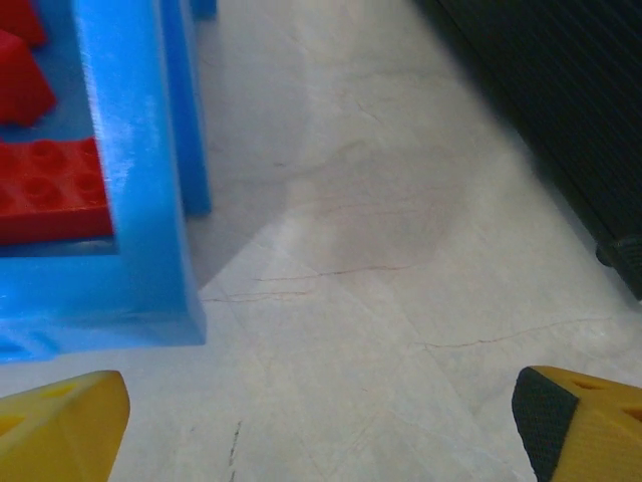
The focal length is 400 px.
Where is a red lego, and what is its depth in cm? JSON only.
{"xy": [52, 188], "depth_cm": 10.9}
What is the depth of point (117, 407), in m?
0.089
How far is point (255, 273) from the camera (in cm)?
15.4
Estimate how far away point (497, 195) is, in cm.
19.0
